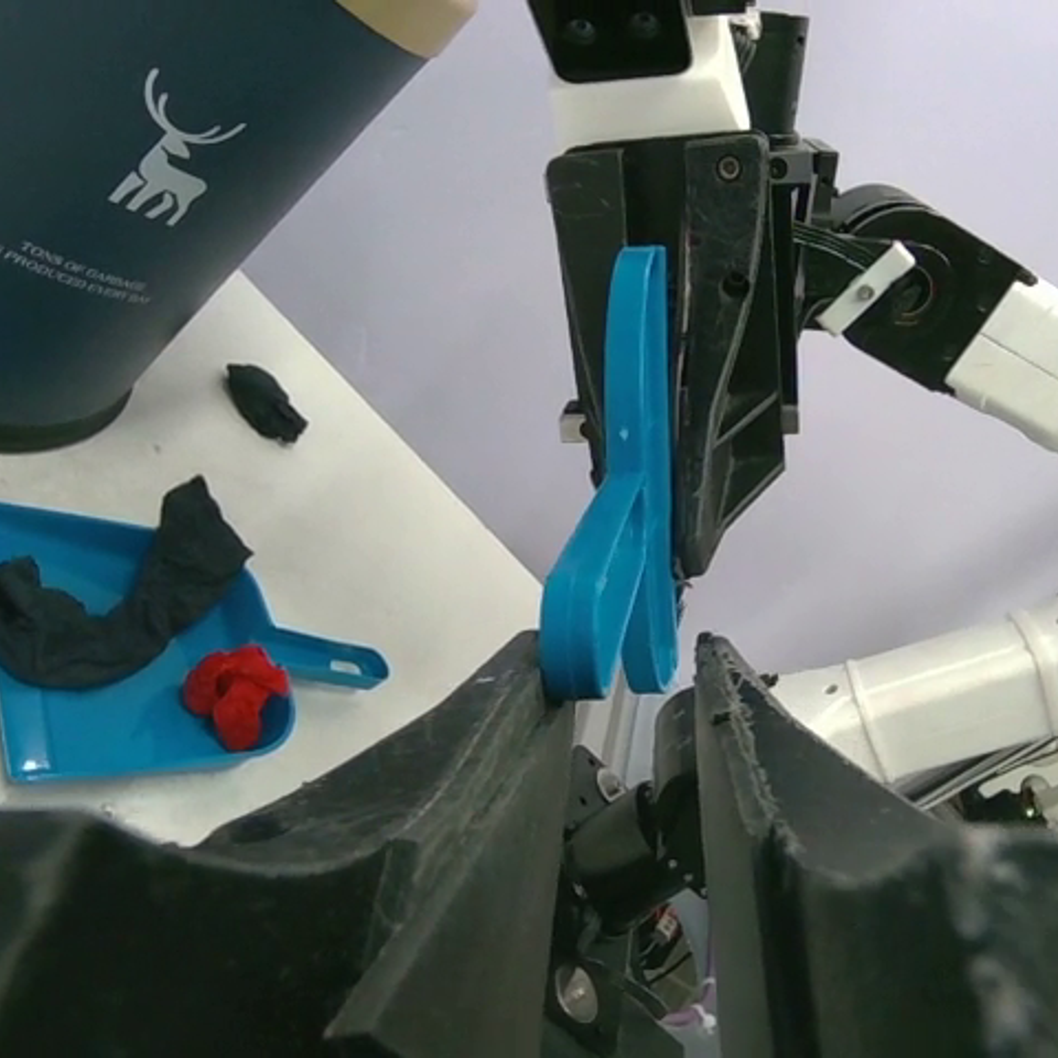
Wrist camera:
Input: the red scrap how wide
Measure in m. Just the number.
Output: 0.033
